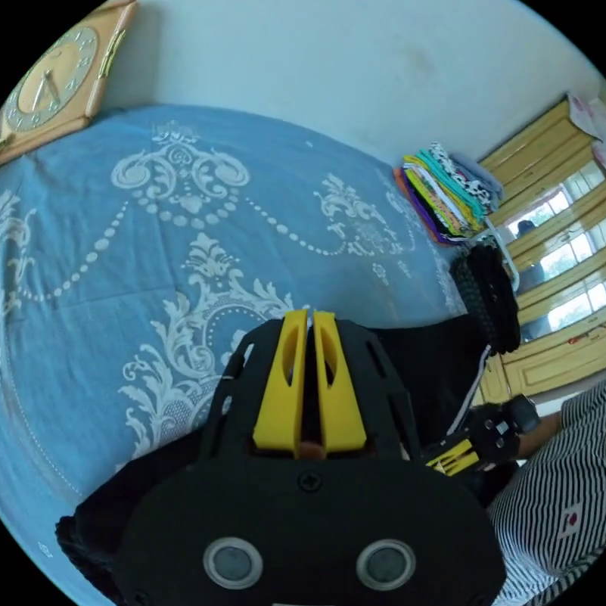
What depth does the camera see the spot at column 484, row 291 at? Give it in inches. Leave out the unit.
23.8
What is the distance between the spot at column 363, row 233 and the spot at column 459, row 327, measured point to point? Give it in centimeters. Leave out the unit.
38.6
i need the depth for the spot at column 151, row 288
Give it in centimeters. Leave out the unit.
21.3
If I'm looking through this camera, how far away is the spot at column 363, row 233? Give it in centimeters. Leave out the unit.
48.4
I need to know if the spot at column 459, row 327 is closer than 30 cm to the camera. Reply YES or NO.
NO
